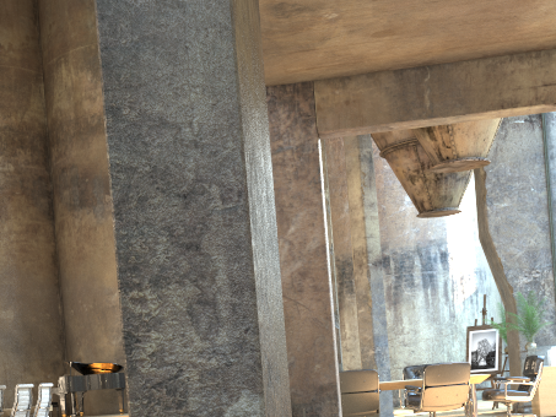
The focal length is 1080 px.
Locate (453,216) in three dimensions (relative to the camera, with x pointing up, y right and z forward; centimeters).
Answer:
(-23, 391, 2499)

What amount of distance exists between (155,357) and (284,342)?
1.07 m

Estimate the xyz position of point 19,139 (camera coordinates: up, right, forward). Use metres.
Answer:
(1.70, -6.34, 26.67)

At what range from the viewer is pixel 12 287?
25.8 meters

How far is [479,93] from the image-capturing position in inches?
444

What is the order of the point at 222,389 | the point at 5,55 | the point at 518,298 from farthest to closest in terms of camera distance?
the point at 5,55
the point at 518,298
the point at 222,389

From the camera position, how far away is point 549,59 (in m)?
11.3

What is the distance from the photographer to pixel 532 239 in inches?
685

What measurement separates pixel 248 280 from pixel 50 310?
78.0ft

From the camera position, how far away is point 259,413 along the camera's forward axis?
3383 mm

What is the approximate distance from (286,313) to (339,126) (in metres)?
1.95

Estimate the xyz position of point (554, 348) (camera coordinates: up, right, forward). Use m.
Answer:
(-3.46, 6.74, 26.88)

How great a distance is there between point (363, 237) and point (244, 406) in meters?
13.9

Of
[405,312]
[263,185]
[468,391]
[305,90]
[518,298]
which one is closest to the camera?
[263,185]

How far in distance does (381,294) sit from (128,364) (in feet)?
45.8

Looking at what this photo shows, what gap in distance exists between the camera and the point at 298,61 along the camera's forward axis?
423 inches

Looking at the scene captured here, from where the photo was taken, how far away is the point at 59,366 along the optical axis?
26.4 m

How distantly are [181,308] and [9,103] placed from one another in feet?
79.4

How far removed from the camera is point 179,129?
3.54m

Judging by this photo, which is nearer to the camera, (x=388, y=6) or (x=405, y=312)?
(x=388, y=6)

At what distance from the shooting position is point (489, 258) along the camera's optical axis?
18404 mm

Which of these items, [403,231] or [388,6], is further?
[403,231]

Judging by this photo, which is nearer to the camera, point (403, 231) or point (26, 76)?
point (403, 231)
